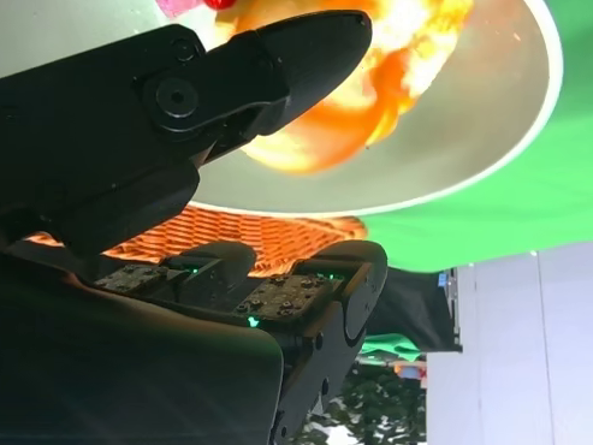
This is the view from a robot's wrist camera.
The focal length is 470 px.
> Say the depth of the surface at <494, 415>. No need to be exact.
7 feet
> camera to the surface at <490, 395> distance pls
No need to be exact.
7 feet
> Find the depth of the surface at <472, 404>. No need to be exact.
8 feet
> How far does the surface at <396, 403> lie from the point of view of this shot? No need to be exact.
14 feet
> What's the camera's distance to the surface at <395, 403>? No need to be exact.
14 feet
> How far apart are the surface at <171, 249> and the surface at <494, 415> in real space, point to point? No need to be exact.
7 feet
> How far apart are the surface at <472, 404> and the surface at <395, 403> in real space, point to point? No need to be exact.
7 feet
> how far the surface at <396, 403> from the surface at <155, 100>
No need to be exact.
15 feet
